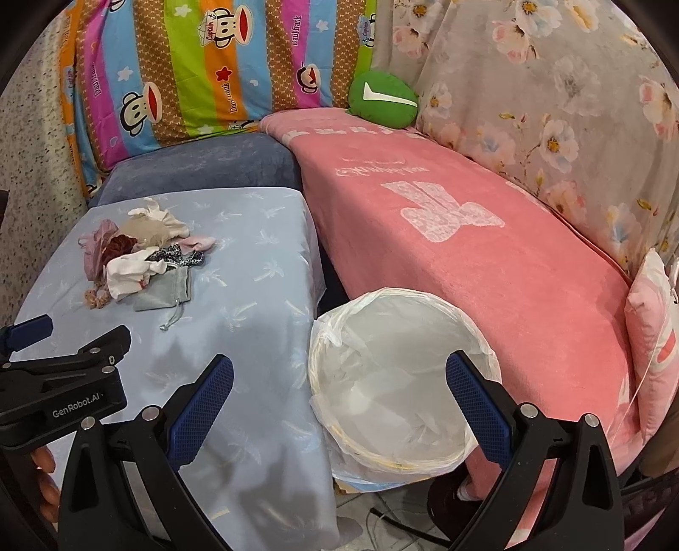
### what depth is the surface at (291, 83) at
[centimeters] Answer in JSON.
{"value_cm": 88.7}

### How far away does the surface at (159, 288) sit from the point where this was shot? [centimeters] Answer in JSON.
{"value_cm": 33.2}

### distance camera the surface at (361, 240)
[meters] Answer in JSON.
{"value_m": 0.537}

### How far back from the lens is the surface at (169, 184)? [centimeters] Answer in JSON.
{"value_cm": 63.0}

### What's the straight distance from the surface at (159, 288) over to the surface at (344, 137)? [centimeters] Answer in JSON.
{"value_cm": 76.4}

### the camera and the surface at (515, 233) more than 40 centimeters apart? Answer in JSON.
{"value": true}

